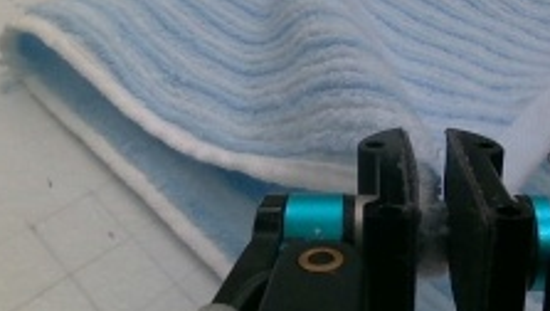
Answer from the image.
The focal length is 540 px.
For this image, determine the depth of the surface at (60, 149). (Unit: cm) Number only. 20.6
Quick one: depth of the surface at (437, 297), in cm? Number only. 15.9
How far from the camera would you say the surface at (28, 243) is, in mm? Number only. 179
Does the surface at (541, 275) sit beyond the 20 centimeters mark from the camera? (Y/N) N
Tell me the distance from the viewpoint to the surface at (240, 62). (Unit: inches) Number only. 8.8
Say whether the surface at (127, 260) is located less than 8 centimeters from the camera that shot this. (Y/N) N
